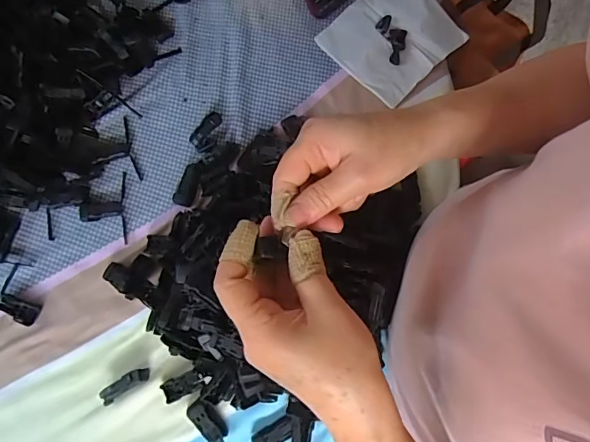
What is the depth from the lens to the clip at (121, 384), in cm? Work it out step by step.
Edge pixels: (101, 399), (150, 369)
Real span parallel to the image plane ~ 5.8 cm
Span in the image = sqrt((150 - 101)**2 + (399 - 369)**2) = 57 px
Focal length ~ 450 px
Distance from the camera = focal length * real span / span in the image = 450 * 5.8 / 57 = 45.8 cm
